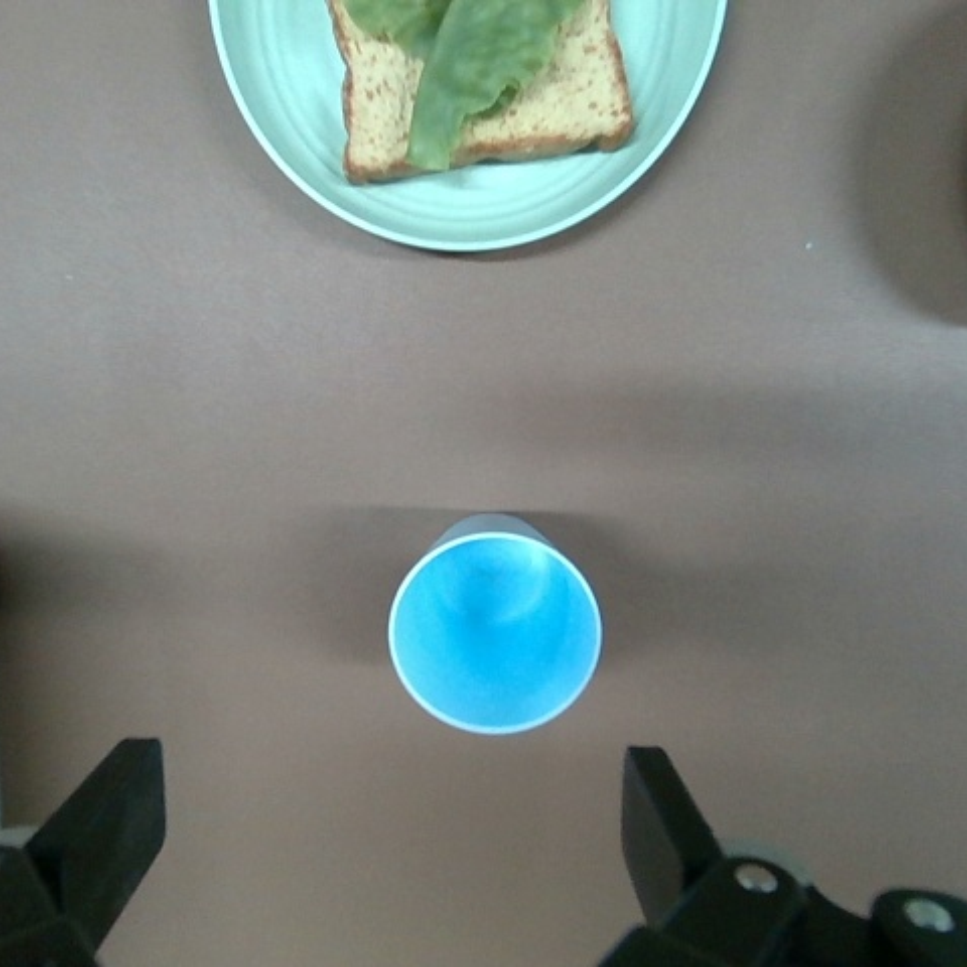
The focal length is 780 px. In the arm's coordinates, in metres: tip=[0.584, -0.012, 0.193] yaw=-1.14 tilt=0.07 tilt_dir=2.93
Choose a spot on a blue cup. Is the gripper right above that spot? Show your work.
Blue cup: pixel (492, 625)
Where the gripper would land: (439, 565)
Offset right in the image: about 0.024 m
Offset up in the image: about -0.030 m
Image right, in the arm's axes = (cos(yaw), sin(yaw)) = (cos(-1.14), sin(-1.14)) = (0.418, -0.909)
Image up, in the arm's axes = (-sin(yaw), cos(yaw)) = (0.909, 0.418)
Move = offset right * image right + offset up * image up = 0.024 * (0.418, -0.909) + (-0.030) * (0.909, 0.418) = (-0.017, -0.034) m
Goal = tip + move = (0.584, -0.012) + (-0.017, -0.034) = (0.567, -0.046) m
Length of the move = sqrt((-0.017)^2 + (-0.034)^2) = 0.038 m
Lined up (within 0.02 m)? 0.038 >= 0.02, so no
